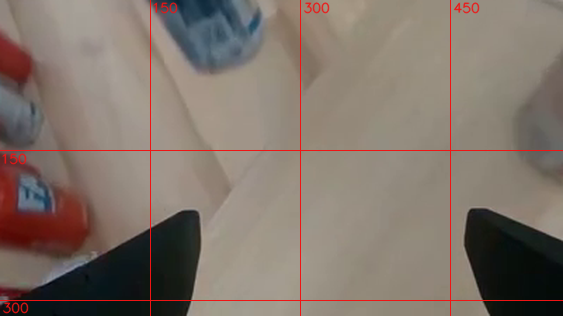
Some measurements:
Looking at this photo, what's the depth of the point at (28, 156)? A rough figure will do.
It's about 19 inches away.
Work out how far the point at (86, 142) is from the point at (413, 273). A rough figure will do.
Around 14 inches, point to point.
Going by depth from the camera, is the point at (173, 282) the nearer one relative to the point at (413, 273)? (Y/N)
Y.
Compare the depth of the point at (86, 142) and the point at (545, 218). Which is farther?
I'd go with the point at (86, 142).
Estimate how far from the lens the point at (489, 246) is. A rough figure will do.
The point at (489, 246) sits about 4 inches away.
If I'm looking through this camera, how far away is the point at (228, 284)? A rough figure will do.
Maybe 10 inches.
